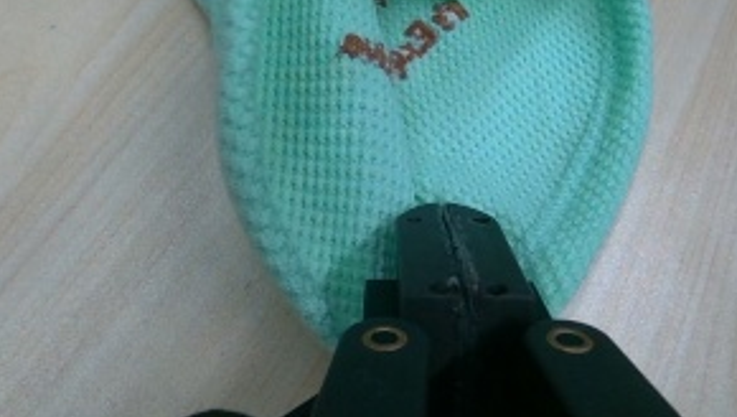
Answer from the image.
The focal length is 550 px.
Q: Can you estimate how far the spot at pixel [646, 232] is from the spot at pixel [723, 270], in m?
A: 0.020
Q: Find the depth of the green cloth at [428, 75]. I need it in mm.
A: 111
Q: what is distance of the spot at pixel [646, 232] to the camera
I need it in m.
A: 0.123
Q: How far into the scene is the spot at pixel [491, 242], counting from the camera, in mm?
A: 86
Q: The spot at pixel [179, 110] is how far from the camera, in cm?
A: 12.1
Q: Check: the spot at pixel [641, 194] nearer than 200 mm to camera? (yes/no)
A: yes
